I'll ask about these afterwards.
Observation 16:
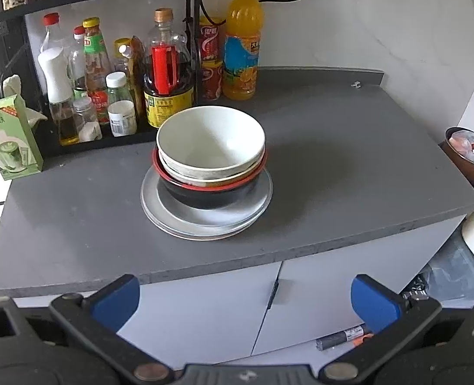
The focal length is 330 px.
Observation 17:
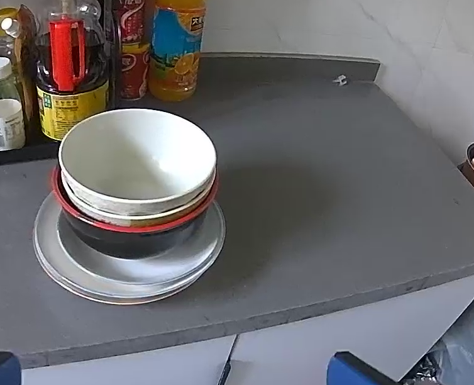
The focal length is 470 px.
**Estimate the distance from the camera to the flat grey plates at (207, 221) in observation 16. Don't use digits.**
forty-six centimetres

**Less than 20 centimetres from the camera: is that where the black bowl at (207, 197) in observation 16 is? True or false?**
false

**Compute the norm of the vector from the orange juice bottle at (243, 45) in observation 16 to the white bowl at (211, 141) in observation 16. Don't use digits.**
twenty-seven centimetres

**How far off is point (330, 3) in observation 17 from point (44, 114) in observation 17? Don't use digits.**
fifty-five centimetres

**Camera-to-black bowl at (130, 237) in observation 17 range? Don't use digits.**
forty-one centimetres

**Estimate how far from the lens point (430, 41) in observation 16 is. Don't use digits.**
eighty-one centimetres

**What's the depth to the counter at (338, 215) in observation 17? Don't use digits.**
sixty-one centimetres

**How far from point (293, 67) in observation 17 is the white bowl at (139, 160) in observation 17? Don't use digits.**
forty-eight centimetres

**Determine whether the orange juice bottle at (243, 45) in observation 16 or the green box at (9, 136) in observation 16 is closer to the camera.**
the green box

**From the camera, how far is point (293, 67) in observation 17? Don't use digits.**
eighty-seven centimetres

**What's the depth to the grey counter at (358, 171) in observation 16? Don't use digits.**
sixty centimetres

